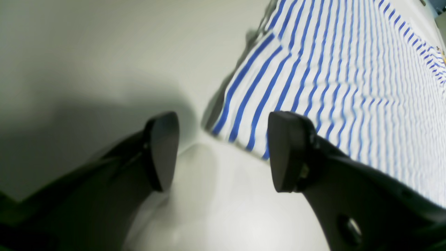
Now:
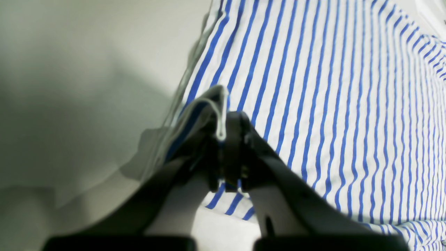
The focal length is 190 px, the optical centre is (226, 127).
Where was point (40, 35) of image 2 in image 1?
out of view
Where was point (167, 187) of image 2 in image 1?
on the gripper
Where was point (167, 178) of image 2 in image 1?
on the gripper
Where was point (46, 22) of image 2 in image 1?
out of view
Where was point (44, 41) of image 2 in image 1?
out of view
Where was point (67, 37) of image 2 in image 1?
out of view
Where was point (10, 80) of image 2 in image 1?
out of view
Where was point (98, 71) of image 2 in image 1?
out of view
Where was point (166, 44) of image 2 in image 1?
out of view
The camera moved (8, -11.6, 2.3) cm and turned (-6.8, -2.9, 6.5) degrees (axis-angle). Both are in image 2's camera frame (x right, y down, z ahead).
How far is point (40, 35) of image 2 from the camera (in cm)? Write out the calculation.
In image 1: out of view, so can't triangulate
Estimated depth: about 13.4 cm
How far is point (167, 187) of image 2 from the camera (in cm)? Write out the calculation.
In image 1: it moves with the camera, so can't triangulate
Estimated depth: about 6.3 cm
